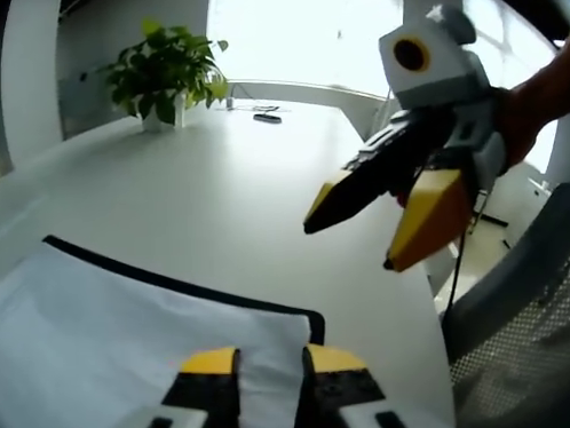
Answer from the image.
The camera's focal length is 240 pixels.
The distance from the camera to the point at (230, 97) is 1134 mm.
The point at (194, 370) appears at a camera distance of 75 mm.
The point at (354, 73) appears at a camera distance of 1871 mm.
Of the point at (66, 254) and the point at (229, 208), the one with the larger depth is the point at (229, 208).
